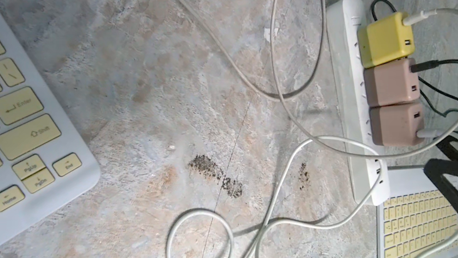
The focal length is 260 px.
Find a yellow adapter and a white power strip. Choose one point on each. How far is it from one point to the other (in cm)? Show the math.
Yellow adapter: pixel (385, 38), depth ≈ 27.4 cm
White power strip: pixel (346, 17), depth ≈ 28.6 cm
Offset in the image plane ≈ 4.5 cm
Depth offset = 28.6 - 27.4 = 1.2 cm
Distance = √(offset in the image plane² + depth offset²) = √(4.5² + 1.2²) = 4.7 cm
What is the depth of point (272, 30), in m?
0.258
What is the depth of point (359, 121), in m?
0.295
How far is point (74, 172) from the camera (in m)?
0.172
